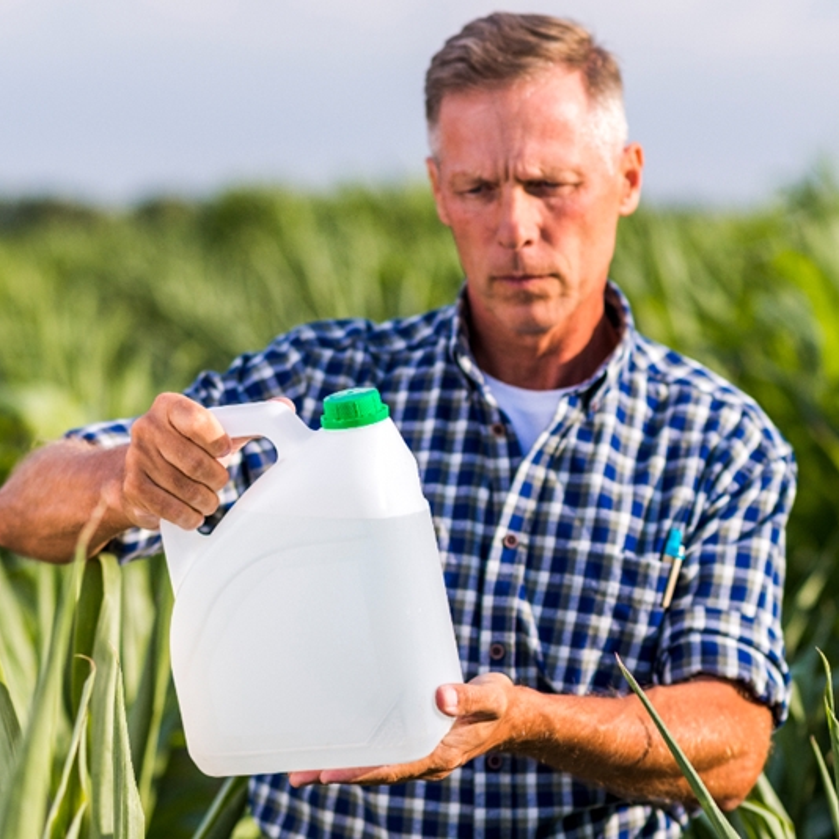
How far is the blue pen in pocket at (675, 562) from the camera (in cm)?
231.6
